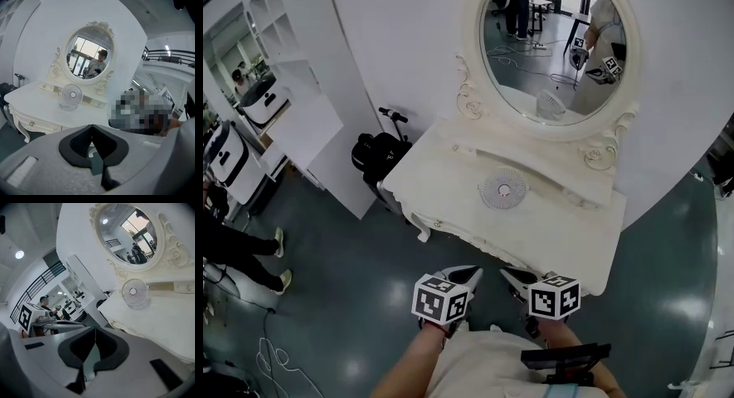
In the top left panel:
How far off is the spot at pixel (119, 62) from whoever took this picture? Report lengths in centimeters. Maybe 56.4 cm.
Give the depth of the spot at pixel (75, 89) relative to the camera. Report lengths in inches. Estimated at 14.0 in.
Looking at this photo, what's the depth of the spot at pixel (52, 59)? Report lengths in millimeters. Somewhere near 398 mm.
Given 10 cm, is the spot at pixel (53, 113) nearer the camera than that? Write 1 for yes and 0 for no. 0
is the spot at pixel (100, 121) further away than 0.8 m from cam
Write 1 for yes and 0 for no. 0
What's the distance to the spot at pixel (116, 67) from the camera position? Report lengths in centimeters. Maybe 58.5 cm.
